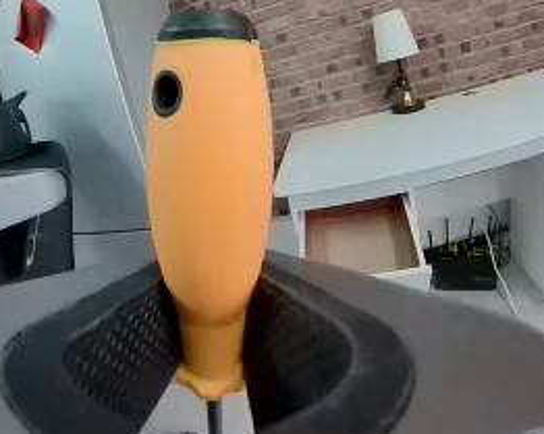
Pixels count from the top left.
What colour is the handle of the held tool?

Orange with a black end

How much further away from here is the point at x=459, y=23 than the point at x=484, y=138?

About 10.4 in.

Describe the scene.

A gripper with dark, textured fingers holds a tool by its handle in the foreground. Behind it, a white piece of furniture with an open drawer stands against a brick-patterned wall. A small lamp sits on top, and a black device with antennas rests on a shelf.

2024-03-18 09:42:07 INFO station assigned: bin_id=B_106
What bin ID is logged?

B_106

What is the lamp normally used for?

Giving light

